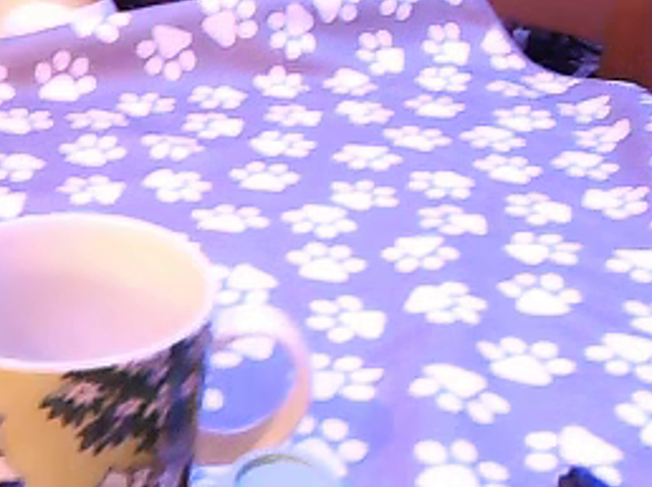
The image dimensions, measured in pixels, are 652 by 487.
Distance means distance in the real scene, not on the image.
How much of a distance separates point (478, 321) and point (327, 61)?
0.950 ft

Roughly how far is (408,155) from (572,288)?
145 mm

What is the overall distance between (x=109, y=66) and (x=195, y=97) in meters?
0.053

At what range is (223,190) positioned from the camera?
54.5 cm

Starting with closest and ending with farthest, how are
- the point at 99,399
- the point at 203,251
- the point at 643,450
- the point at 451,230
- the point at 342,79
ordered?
the point at 99,399 < the point at 643,450 < the point at 203,251 < the point at 451,230 < the point at 342,79

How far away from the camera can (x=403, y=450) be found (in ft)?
1.234

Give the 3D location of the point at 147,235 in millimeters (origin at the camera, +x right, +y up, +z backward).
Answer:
(-53, 2, -335)

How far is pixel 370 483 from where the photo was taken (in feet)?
1.183

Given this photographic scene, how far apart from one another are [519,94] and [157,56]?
8.50 inches

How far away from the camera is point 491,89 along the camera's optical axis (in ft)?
2.273

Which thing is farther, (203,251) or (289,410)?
(203,251)

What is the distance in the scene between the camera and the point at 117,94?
0.641 meters

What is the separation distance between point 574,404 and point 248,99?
12.17 inches

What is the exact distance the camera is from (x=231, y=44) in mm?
676

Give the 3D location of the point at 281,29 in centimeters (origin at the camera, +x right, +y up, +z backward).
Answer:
(-2.7, 12.9, -68.7)

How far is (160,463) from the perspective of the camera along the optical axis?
11.87 inches

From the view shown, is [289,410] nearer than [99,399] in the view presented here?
No

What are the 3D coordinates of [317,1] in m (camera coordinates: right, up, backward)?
(-0.006, 0.147, -0.694)

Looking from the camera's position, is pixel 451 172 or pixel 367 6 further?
pixel 367 6

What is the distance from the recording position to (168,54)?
2.176 ft

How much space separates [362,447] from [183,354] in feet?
0.355

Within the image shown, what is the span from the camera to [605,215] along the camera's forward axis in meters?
0.552

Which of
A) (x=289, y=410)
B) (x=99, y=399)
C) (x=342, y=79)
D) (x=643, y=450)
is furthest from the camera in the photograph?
(x=342, y=79)
